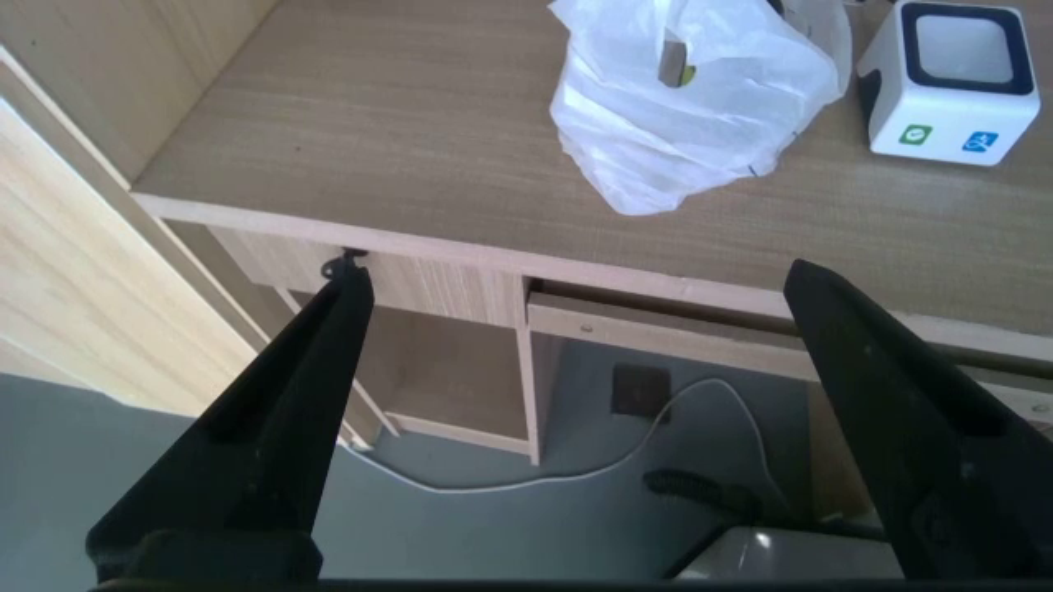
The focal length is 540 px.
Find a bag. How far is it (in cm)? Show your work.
Position in the image: (663, 140)
Edges: (552, 107), (821, 107)
Apparent size = 821 - 552 = 269 px
Actual size: about 18.0 cm
Distance from the camera = focal length * actual size / apparent size = 540 * 18.0 / 269 = 36.1 cm
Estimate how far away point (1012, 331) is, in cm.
35.3
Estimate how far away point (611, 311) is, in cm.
48.8
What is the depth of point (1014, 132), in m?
0.398
